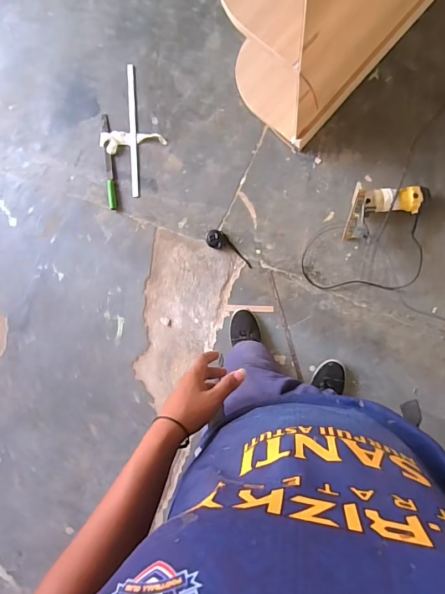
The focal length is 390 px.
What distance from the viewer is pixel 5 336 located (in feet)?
5.032

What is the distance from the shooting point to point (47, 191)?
5.154 ft

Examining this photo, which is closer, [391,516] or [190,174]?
[391,516]

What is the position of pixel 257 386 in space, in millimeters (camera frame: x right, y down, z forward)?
(56, 143, 619)

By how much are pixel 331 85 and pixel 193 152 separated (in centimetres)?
51.5

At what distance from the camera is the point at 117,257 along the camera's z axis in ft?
4.850

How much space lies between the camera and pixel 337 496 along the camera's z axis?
0.884 feet

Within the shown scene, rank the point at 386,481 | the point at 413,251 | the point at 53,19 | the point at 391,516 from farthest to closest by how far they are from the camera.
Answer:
the point at 53,19
the point at 413,251
the point at 386,481
the point at 391,516

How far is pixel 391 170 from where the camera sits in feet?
4.305

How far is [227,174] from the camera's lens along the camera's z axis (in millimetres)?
1416

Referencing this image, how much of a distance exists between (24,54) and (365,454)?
1.964m

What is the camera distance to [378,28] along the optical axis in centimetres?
117.4

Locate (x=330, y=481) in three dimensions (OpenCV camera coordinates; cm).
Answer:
(8.1, 13.9, 28.8)

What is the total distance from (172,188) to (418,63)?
0.931 metres

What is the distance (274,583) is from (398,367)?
1209 mm

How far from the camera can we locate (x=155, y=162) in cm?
147.5

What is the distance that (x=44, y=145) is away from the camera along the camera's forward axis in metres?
1.610

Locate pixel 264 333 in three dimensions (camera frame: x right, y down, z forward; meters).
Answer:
(0.145, 0.127, 1.338)

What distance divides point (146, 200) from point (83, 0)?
0.867m

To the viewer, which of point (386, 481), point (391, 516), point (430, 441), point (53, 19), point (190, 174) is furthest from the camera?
point (53, 19)

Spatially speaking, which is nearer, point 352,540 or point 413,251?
point 352,540

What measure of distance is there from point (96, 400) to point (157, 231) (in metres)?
0.657
